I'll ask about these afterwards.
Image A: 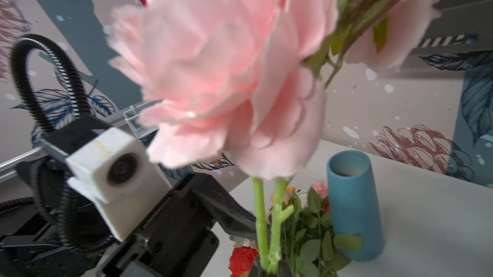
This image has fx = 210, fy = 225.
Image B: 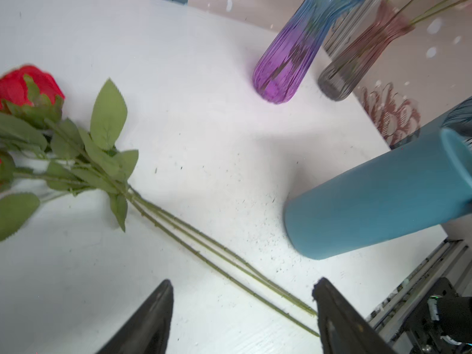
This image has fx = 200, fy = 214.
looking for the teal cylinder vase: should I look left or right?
right
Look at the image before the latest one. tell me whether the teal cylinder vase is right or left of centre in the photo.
right
